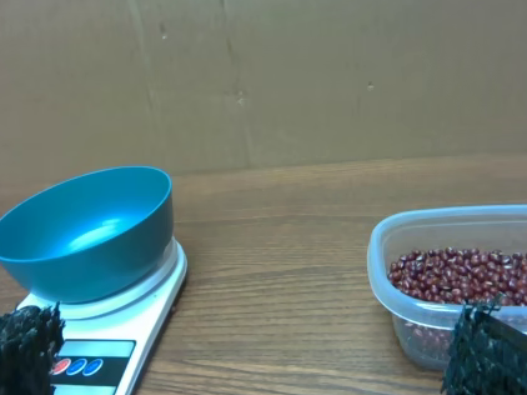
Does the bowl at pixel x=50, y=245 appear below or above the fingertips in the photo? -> In the photo, the bowl at pixel x=50, y=245 is above the fingertips.
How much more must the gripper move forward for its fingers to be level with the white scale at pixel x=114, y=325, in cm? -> Looks like 18.6 centimeters.
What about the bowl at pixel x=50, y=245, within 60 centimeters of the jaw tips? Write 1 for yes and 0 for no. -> 1
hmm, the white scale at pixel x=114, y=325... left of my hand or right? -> Left, judging by the image.
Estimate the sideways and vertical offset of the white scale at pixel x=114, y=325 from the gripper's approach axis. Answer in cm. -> Go 12.3 centimeters to the left and 18.2 centimeters down.
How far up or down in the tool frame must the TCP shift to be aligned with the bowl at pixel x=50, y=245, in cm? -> In the tool frame, the vertical correction needed to align with the bowl at pixel x=50, y=245 is 16.6 centimeters down.
